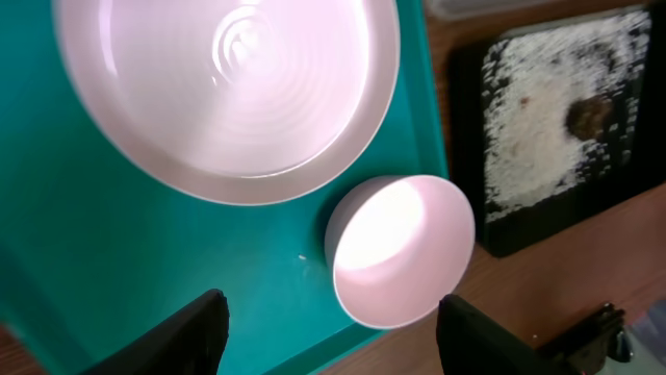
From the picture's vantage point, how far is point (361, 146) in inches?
9.42

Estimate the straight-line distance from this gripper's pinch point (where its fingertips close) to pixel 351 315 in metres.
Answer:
0.17

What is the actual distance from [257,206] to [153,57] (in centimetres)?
11.1

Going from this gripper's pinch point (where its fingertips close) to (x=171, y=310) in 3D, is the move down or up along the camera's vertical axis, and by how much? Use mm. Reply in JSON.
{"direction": "down", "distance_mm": 52}

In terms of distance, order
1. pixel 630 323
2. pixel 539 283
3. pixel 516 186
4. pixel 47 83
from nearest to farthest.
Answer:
pixel 47 83, pixel 516 186, pixel 539 283, pixel 630 323

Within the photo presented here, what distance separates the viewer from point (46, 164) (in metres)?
0.19

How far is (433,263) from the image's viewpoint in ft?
0.96

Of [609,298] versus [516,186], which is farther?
[609,298]

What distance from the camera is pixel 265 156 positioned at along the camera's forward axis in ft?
0.75

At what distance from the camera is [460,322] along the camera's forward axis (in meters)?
0.08

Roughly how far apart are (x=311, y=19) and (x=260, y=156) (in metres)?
0.09

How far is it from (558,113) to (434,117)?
0.16 metres

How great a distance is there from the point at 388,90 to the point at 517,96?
0.14 meters

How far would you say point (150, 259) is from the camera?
8.72 inches

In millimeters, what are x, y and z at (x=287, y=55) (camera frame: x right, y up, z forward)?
(-30, 85, 215)

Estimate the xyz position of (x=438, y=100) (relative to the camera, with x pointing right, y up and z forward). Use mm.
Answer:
(83, 71, 271)

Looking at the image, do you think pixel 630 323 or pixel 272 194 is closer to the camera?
pixel 272 194

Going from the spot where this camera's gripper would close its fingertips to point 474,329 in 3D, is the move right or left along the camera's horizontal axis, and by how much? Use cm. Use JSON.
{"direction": "right", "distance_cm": 3.1}

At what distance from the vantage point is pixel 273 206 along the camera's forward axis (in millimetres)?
244

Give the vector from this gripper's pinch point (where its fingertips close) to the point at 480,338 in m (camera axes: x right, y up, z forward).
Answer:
(0.031, 0.003, -0.026)

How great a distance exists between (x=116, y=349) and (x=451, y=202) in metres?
0.26

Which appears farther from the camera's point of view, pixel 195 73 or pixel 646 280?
pixel 646 280

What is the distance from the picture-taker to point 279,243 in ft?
0.83

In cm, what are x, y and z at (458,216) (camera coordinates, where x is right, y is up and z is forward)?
(9.8, -2.1, 26.8)

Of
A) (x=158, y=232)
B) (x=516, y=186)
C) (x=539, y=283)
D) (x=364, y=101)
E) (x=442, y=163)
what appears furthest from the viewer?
(x=539, y=283)

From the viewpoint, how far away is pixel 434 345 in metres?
0.36

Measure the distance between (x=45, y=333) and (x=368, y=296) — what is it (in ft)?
0.73
